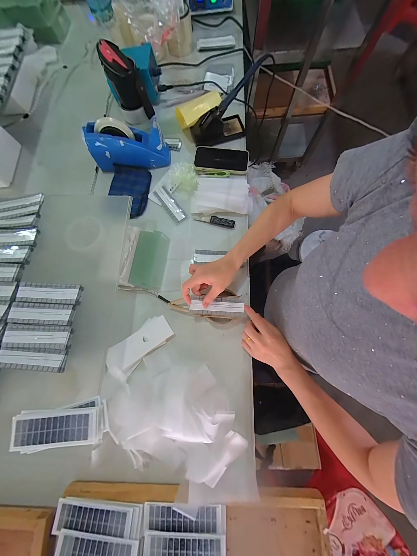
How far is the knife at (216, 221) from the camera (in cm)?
50.9
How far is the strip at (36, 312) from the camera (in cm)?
36.6
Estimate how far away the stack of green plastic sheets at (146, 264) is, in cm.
47.5
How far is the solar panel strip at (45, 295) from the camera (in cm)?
37.8
